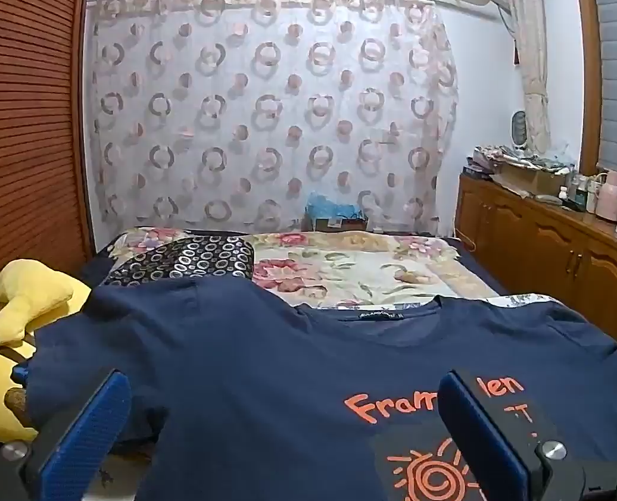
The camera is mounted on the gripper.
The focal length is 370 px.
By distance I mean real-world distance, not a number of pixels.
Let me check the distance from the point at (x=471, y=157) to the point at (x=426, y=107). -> 44 centimeters.
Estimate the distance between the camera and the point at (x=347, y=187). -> 220 centimeters.
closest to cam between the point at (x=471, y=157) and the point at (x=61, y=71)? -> The point at (x=61, y=71).
